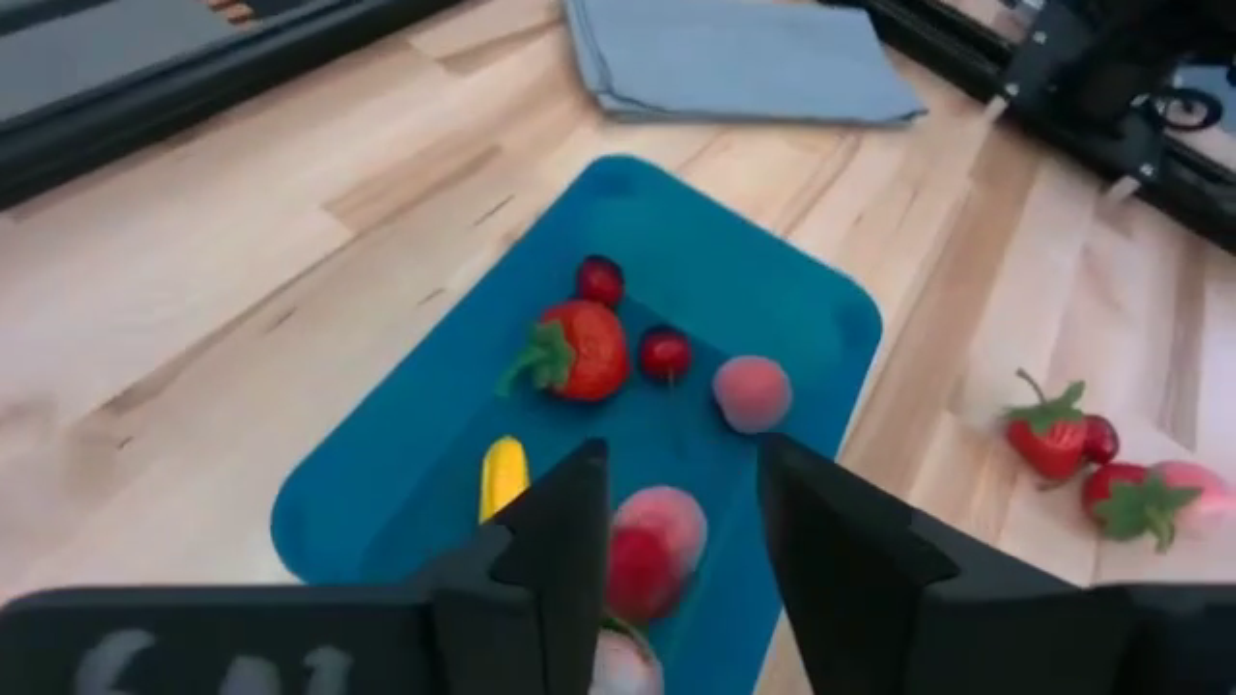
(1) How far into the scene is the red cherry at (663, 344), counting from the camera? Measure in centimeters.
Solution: About 26.1 centimeters.
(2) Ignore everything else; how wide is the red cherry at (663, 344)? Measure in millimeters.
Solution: Looks like 21 millimeters.
